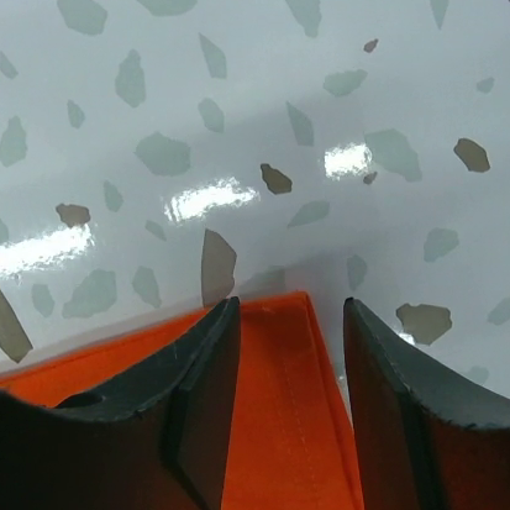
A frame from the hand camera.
Give the depth of the orange cloth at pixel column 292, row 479 relative to the camera. Answer in inches. Number only. Answer: 7
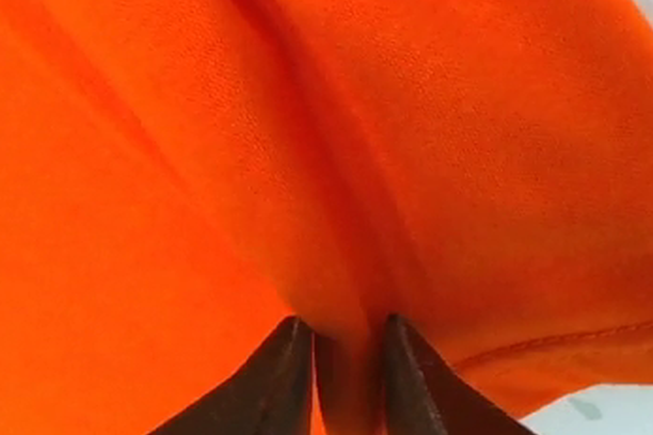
Give the depth of the orange cloth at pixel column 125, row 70 relative to the camera. Answer in inches. Number only. Answer: 5
